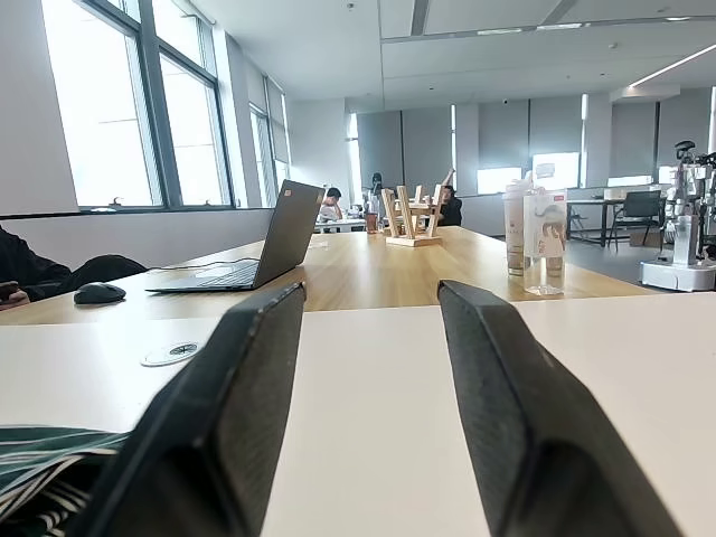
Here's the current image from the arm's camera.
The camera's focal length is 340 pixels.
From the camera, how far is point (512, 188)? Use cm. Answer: approximately 64.0 cm
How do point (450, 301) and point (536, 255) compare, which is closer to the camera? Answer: point (450, 301)
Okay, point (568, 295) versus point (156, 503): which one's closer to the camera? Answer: point (156, 503)
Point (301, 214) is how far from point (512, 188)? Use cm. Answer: approximately 50.8 cm
